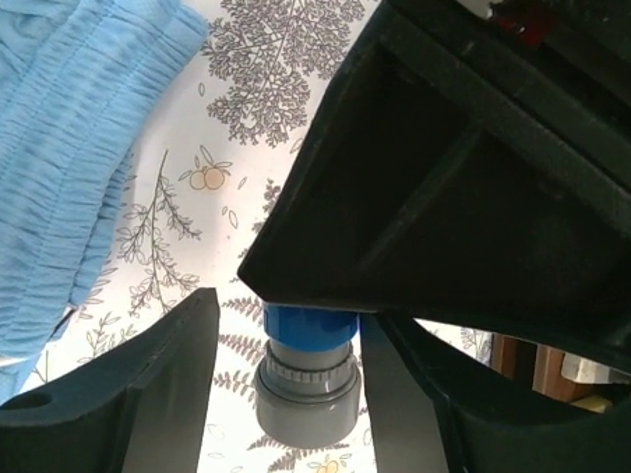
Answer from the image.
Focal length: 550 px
**Please estimate the fingertips' distance from the blue cap. (Unit: centimetres)**
0.9 centimetres

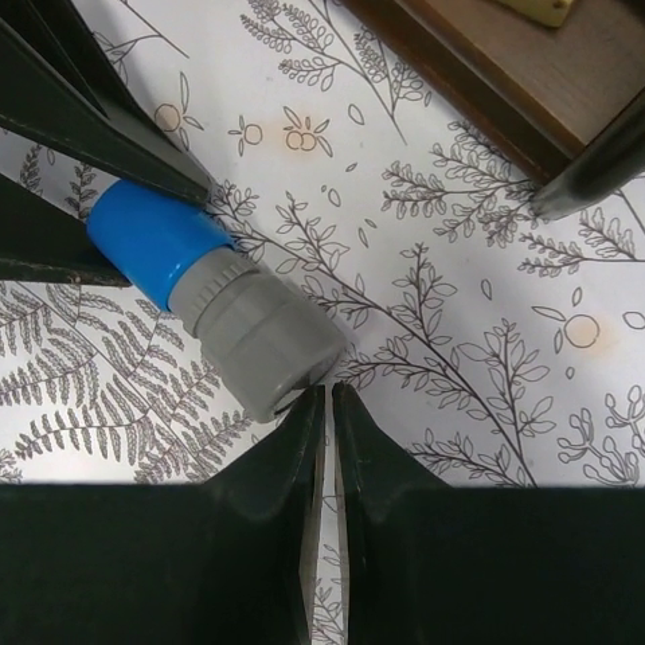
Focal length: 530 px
**Please estimate the fingertips' distance from the dark wooden organizer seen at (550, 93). (Unit: centimetres)**
9.1 centimetres

